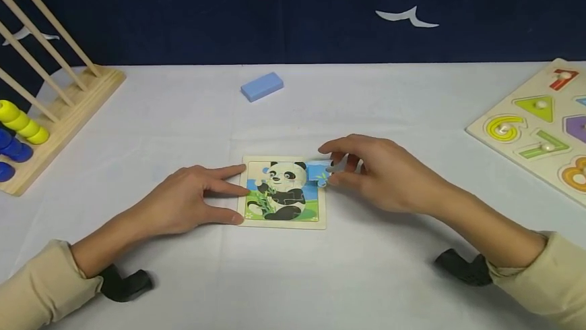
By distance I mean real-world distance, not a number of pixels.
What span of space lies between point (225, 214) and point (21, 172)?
0.996 ft

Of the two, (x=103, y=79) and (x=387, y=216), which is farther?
(x=103, y=79)

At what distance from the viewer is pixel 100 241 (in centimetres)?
28.3

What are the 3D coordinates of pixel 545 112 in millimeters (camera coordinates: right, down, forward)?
(341, -80, 490)

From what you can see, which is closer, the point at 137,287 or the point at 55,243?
the point at 55,243

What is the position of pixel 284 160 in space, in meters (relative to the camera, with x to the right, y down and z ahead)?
(-0.013, -0.007, 0.438)

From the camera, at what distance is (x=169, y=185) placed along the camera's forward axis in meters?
0.34

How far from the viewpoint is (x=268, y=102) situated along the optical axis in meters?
0.49

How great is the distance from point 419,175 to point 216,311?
26.0 centimetres

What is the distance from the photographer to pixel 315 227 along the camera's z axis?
395mm

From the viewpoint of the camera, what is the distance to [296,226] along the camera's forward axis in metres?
0.39

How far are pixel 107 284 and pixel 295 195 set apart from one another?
236 mm

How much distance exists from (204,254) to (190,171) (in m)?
0.11

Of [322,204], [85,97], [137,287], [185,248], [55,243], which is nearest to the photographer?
[55,243]

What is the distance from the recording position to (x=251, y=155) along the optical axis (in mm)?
439

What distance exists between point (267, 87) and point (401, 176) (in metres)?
0.27

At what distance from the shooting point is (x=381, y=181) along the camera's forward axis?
0.32m

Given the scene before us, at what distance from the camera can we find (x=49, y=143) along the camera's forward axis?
0.42 m

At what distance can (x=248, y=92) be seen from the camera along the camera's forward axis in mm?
487

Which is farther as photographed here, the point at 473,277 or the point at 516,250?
the point at 473,277

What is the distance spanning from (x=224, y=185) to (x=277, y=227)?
0.09m

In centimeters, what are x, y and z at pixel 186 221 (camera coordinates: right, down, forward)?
(-11.3, 6.7, 32.9)

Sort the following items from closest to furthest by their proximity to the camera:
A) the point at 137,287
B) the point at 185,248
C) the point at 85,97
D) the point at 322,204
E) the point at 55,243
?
the point at 55,243, the point at 137,287, the point at 185,248, the point at 322,204, the point at 85,97
